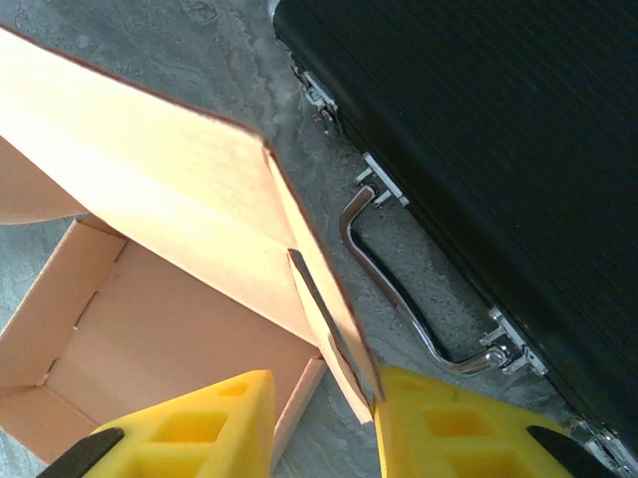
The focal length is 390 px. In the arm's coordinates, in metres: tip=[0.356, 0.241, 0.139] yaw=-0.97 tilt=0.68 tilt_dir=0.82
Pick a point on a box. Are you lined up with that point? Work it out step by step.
Box: pixel (121, 338)
Going straight down, the gripper lands at: (362, 352)
Error right in the picture ≈ -0.143 m
Error up in the picture ≈ 0.009 m
Picture right, in the arm's axes = (cos(yaw), sin(yaw)) = (cos(-0.97), sin(-0.97)) = (0.565, -0.825)
Picture up, in the arm's axes = (-sin(yaw), cos(yaw)) = (0.825, 0.565)
Move = error right × picture right + error up × picture up = -0.143 × (0.565, -0.825) + 0.009 × (0.825, 0.565) = (-0.073, 0.123) m
Goal = tip + move = (0.356, 0.241) + (-0.073, 0.123) = (0.283, 0.364) m
Distance to move = √((-0.073)² + 0.123²) = 0.143 m
Lined up (within 0.02 m)? 0.143 ≥ 0.02, so no
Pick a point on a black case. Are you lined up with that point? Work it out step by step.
Black case: pixel (492, 107)
Going straight down, the gripper lands at: (362, 352)
Error right in the picture ≈ 0.061 m
Error up in the picture ≈ 0.096 m
Picture right, in the arm's axes = (cos(yaw), sin(yaw)) = (cos(-0.97), sin(-0.97)) = (0.565, -0.825)
Picture up, in the arm's axes = (-sin(yaw), cos(yaw)) = (0.825, 0.565)
Move = error right × picture right + error up × picture up = 0.061 × (0.565, -0.825) + 0.096 × (0.825, 0.565) = (0.114, 0.004) m
Goal = tip + move = (0.356, 0.241) + (0.114, 0.004) = (0.470, 0.245) m
Distance to move = √(0.114² + 0.004²) = 0.114 m
Lined up (within 0.02 m)? 0.114 ≥ 0.02, so no
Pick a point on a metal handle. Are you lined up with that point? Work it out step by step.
Metal handle: pixel (494, 358)
Going straight down, the gripper lands at: (362, 352)
Error right in the picture ≈ 0.061 m
Error up in the picture ≈ -0.002 m
Picture right, in the arm's axes = (cos(yaw), sin(yaw)) = (cos(-0.97), sin(-0.97)) = (0.565, -0.825)
Picture up, in the arm's axes = (-sin(yaw), cos(yaw)) = (0.825, 0.565)
Move = error right × picture right + error up × picture up = 0.061 × (0.565, -0.825) + (-0.002) × (0.825, 0.565) = (0.033, -0.051) m
Goal = tip + move = (0.356, 0.241) + (0.033, -0.051) = (0.389, 0.190) m
Distance to move = √(0.033² + (-0.051)²) = 0.061 m
Lined up (within 0.02 m)? 0.061 ≥ 0.02, so no
